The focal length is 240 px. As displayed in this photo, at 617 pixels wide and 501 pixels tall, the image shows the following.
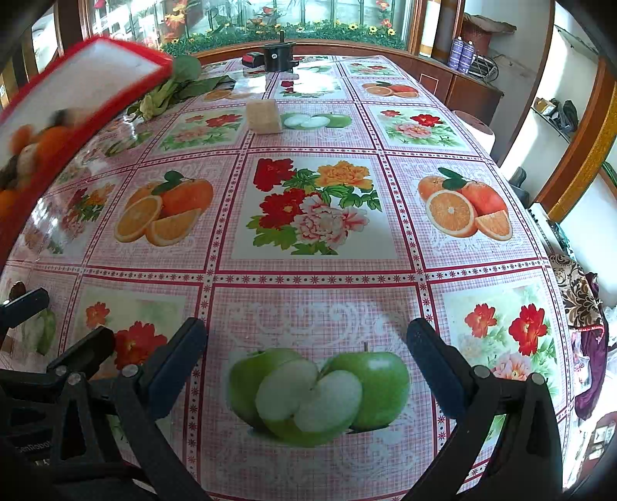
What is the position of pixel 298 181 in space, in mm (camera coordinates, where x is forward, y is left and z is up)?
(168, 6, 53)

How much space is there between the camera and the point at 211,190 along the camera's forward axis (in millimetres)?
165

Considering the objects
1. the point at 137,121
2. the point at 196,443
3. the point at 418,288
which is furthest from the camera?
the point at 137,121

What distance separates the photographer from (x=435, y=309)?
0.374ft

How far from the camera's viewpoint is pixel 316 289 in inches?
4.86

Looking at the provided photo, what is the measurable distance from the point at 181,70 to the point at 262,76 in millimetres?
154

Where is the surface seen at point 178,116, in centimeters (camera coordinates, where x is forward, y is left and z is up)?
(25.0, 17.4, 18.8)

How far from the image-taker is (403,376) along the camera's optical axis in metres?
0.097

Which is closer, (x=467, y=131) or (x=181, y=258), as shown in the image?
(x=181, y=258)

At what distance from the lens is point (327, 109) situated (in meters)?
0.243

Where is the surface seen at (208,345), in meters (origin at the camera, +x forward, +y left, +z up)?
(0.106, 0.049, -0.046)

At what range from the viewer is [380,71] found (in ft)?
1.102

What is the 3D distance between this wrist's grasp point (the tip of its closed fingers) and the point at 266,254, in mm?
44

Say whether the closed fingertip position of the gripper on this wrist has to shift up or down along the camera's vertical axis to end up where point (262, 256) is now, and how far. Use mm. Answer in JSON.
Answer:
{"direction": "up", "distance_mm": 35}

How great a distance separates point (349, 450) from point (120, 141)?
405 mm

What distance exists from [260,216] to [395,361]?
0.383ft

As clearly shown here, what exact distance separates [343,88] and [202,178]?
258mm

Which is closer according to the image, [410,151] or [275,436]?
[275,436]

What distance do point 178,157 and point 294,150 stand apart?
0.370 feet

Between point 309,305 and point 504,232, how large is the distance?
0.159 meters

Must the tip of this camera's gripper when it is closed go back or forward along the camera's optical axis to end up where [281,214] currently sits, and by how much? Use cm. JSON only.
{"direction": "forward", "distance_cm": 2.2}

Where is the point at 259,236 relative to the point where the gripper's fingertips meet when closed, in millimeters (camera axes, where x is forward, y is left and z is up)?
(13, 29, 47)

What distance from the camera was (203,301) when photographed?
11.9cm

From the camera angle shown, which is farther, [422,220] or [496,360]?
[422,220]

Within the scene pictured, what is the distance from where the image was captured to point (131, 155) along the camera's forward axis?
0.667 feet

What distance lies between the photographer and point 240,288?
0.124m

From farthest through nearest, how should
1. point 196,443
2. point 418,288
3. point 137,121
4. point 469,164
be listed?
1. point 137,121
2. point 469,164
3. point 418,288
4. point 196,443
